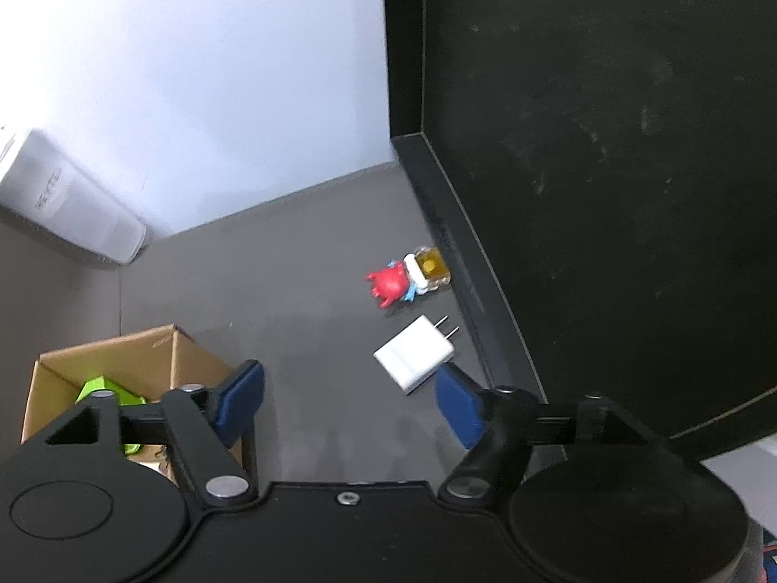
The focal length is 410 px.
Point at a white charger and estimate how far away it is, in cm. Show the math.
Location: (412, 355)
Endpoints: (389, 374), (440, 331)
Size in pixels = √((440 - 389)² + (374 - 331)²) = 67 px
Actual size ≈ 4.5 cm
Depth = focal length · actual size / size in pixels = 410 · 4.5 / 67 = 27.5 cm
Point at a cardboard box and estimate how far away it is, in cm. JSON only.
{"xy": [152, 362], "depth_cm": 26.3}
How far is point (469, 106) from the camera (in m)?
0.262
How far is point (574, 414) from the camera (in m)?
0.078
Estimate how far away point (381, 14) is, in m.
0.285
